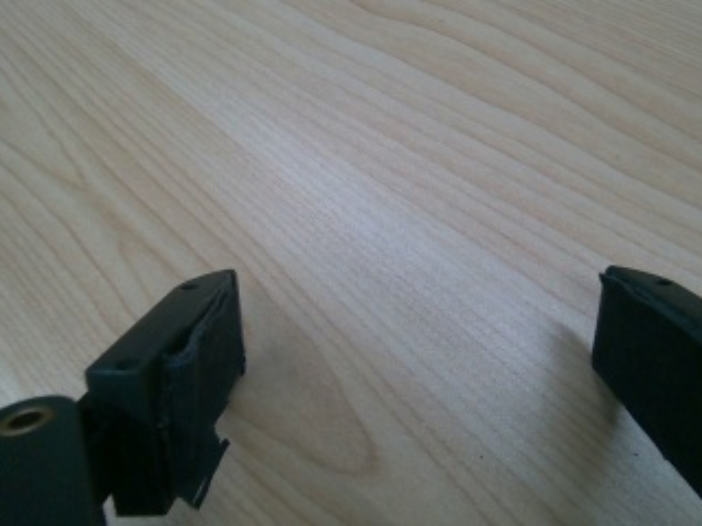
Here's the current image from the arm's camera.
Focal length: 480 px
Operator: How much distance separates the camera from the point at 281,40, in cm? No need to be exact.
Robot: ~16 centimetres
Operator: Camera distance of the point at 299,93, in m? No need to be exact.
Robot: ~0.14 metres
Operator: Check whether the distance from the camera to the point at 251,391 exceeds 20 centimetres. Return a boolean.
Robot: False
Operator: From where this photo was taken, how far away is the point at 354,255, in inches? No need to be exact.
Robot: ~5 inches
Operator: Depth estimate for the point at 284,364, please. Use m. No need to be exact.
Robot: ~0.10 metres
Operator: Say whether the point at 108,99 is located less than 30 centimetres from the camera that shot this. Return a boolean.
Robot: True
